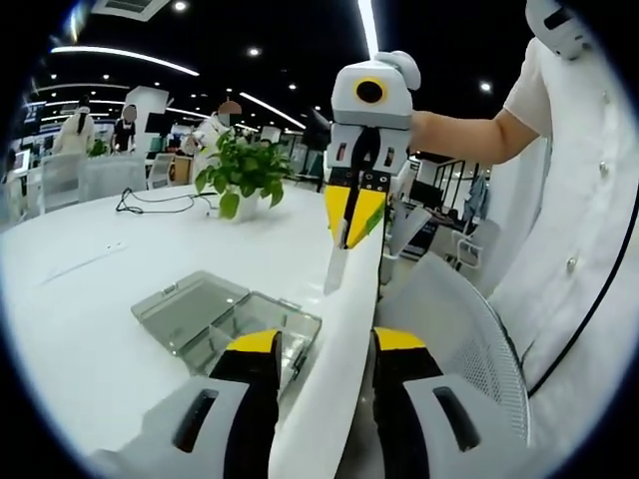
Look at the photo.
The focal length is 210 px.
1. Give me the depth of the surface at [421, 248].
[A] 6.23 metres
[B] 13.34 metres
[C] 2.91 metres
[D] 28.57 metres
C
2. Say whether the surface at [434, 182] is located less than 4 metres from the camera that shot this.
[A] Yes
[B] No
B
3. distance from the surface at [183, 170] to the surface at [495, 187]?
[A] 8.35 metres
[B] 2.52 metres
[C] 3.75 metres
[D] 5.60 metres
D
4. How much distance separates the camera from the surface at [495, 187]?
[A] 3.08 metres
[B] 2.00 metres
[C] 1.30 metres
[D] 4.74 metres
B
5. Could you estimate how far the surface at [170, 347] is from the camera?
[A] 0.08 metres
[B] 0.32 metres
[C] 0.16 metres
C
